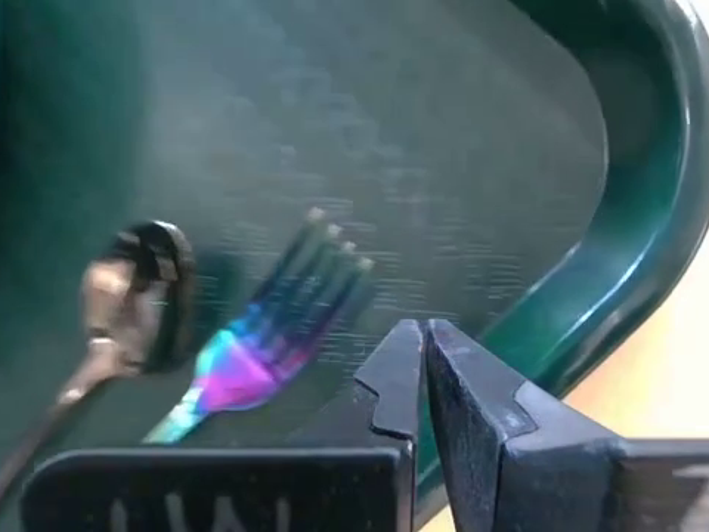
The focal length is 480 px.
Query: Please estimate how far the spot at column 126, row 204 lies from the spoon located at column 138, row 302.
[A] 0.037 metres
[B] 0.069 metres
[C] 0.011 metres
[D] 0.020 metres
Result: [A]
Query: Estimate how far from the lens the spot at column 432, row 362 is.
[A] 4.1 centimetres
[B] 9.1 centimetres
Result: [B]
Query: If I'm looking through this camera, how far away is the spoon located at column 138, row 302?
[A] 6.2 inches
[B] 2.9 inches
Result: [A]
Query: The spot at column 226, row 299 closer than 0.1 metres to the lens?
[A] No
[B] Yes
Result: [A]
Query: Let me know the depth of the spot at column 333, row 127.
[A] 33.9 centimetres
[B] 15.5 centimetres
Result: [B]
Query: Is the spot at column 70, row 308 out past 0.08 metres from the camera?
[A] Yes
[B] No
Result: [A]
